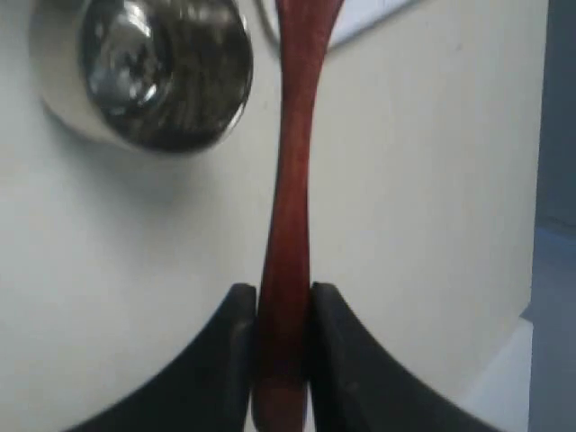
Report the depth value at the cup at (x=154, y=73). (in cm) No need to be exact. roughly 19 centimeters
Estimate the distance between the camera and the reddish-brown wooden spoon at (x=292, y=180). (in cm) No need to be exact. roughly 11 centimeters
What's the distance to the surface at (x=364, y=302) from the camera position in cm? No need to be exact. roughly 41 centimeters
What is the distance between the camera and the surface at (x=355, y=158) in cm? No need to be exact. roughly 35 centimeters
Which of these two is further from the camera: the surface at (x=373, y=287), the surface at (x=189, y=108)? the surface at (x=373, y=287)
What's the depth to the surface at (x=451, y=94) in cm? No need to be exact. roughly 42 centimeters
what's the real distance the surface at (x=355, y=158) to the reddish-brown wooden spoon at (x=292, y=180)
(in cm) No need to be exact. roughly 25 centimeters
